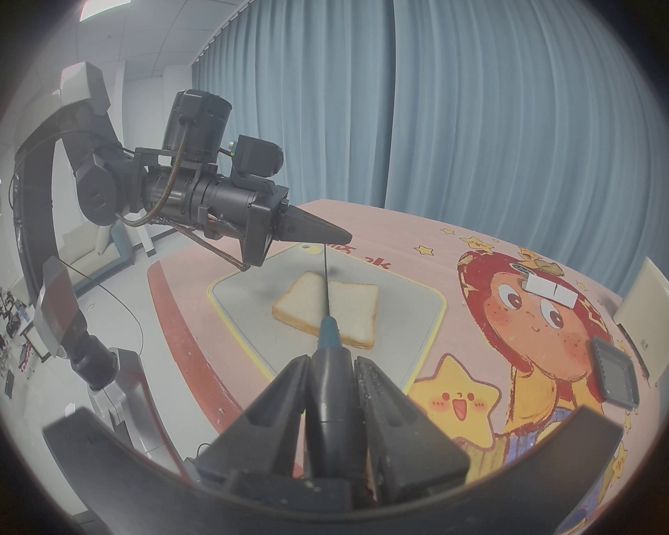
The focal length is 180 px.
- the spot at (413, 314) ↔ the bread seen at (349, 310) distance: 7.1 cm
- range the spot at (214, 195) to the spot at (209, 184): 1.3 cm
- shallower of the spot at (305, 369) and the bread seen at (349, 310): the spot at (305, 369)
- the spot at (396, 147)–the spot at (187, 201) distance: 97.8 cm
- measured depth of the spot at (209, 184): 12.8 cm
